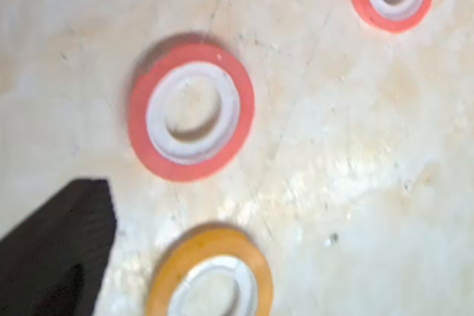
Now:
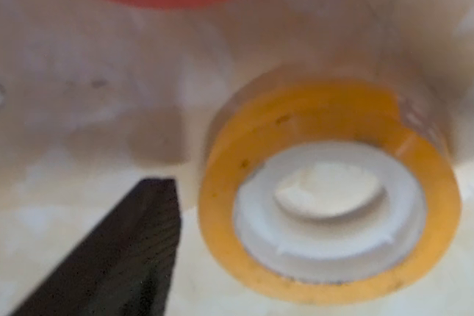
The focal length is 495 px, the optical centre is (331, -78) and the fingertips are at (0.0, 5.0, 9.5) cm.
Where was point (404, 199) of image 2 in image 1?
[245, 297]
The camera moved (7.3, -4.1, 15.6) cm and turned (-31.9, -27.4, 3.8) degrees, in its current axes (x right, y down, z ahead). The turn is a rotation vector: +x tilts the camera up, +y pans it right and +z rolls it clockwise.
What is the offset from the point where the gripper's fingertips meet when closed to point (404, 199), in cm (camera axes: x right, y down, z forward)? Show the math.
In image 1: (245, 297)
Lens distortion: small, but non-square pixels can throw off triangulation
Depth ≈ 10.2 cm
Right of the camera ≈ 1.5 cm
Down from the camera ≈ 5.3 cm
Offset = (right, down, depth) − fingertips = (1.5, 5.3, 10.2) − (0.0, 5.0, 9.5) = (1.5, 0.3, 0.7) cm
Is that point where the fingertips would close? yes
